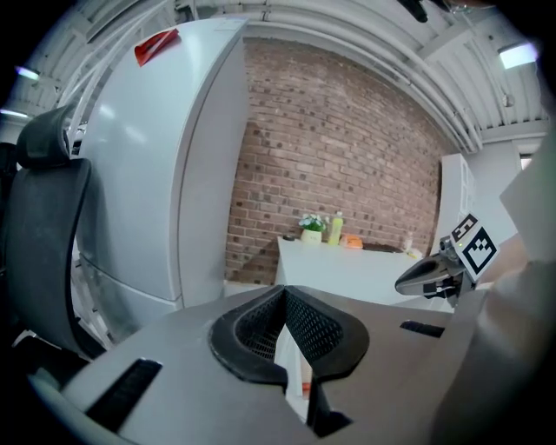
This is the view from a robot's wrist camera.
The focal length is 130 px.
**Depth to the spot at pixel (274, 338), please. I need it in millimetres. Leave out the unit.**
83

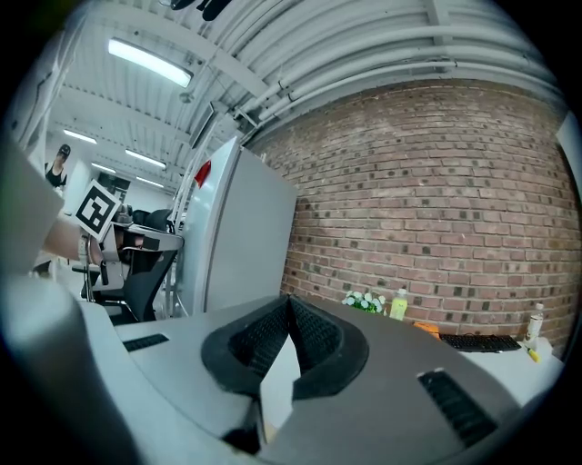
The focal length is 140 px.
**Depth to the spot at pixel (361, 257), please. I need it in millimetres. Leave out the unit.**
669

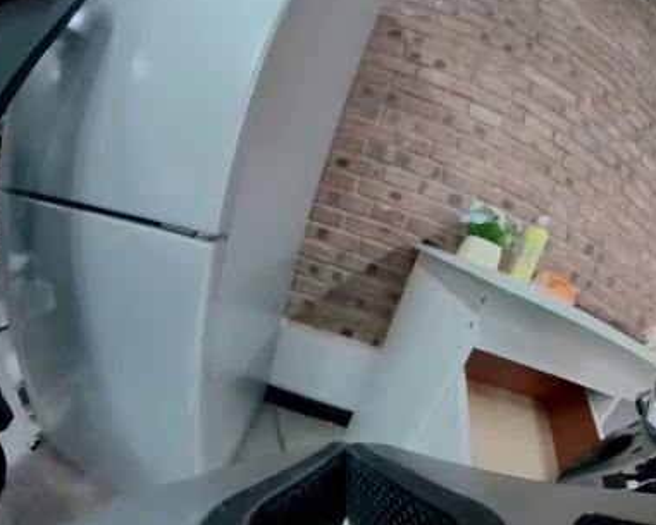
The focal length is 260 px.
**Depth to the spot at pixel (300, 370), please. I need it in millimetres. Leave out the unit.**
886

